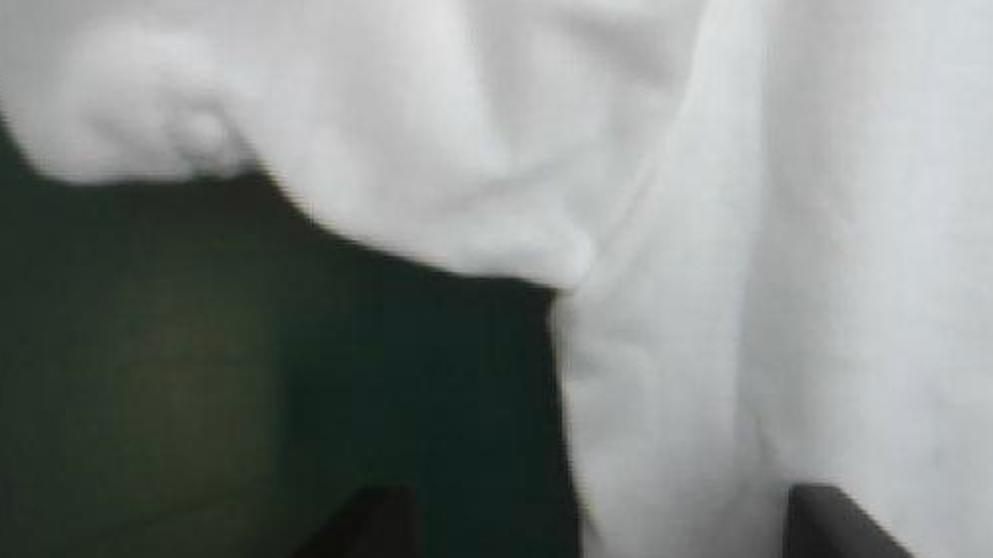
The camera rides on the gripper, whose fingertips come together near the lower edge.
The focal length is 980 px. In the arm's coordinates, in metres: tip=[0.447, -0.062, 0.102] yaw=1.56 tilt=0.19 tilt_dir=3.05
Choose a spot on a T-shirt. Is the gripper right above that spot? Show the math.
T-shirt: at (858, 155)
Going straight down, the gripper lands at: (608, 523)
Offset right in the picture ≈ 0.032 m
Offset up in the picture ≈ 0.047 m
Picture right, in the arm's axes = (cos(yaw), sin(yaw)) = (cos(1.56), sin(1.56)) = (0.011, 1.000)
Picture up, in the arm's axes = (-sin(yaw), cos(yaw)) = (-1.000, 0.011)
Move = offset right · picture right + offset up · picture up = 0.032 · (0.011, 1.000) + 0.047 · (-1.000, 0.011) = (-0.047, 0.033) m
Target = tip + move = (0.447, -0.062) + (-0.047, 0.033) = (0.400, -0.029) m
Length of the move = √((-0.047)² + 0.033²) = 0.057 m
Lined up (within 0.02 m)? 0.057 ≥ 0.02, so no
